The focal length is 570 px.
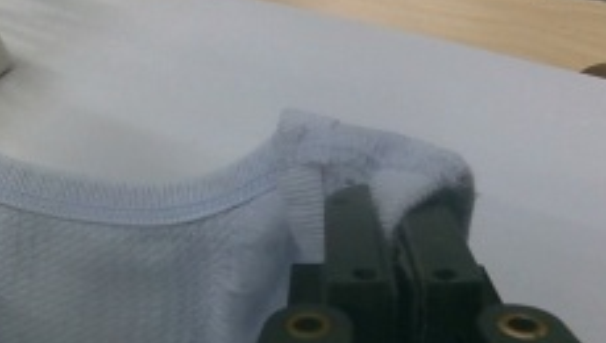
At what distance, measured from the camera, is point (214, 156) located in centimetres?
30.4

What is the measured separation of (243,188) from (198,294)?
37 mm

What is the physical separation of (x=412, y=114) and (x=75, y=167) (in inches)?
7.28

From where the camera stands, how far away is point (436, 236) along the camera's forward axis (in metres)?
0.089

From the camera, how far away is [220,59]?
1.196 feet

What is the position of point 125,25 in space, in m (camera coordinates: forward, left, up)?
(0.415, 0.125, 0.103)

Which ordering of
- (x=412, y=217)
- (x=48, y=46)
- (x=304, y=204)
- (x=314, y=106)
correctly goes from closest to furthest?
(x=412, y=217) < (x=304, y=204) < (x=314, y=106) < (x=48, y=46)

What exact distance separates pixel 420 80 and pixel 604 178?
11.0cm

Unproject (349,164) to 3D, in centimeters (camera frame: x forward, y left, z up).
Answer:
(12.5, -1.0, 0.1)

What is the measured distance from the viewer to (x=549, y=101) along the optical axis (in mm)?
285

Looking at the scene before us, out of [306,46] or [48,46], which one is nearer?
[306,46]

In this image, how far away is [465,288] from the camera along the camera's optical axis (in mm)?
75

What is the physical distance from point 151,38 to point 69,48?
0.198ft

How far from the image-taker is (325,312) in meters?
0.071

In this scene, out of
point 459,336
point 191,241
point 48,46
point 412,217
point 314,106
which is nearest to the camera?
point 459,336

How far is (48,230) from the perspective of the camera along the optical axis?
165mm

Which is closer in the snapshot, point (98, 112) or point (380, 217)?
point (380, 217)

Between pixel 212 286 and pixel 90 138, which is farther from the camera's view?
pixel 90 138

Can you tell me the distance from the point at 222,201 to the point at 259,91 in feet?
0.631

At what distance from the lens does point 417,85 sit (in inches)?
12.28

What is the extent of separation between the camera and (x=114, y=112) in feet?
1.143

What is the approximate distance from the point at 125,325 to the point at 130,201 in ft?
0.128

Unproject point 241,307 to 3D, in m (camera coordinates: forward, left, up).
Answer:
(0.160, 0.017, -0.038)
